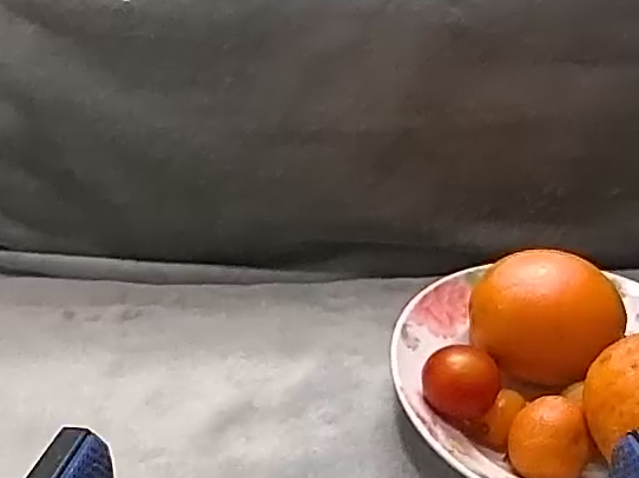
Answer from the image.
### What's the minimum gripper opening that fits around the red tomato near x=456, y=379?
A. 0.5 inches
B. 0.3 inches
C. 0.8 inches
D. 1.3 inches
D.

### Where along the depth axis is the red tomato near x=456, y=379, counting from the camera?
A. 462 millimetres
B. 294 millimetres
B.

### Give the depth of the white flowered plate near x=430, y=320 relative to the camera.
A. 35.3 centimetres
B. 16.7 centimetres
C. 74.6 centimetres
A.

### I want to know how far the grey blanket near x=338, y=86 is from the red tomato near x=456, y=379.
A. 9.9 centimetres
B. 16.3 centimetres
B.

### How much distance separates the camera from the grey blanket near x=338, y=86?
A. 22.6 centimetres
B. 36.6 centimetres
B.

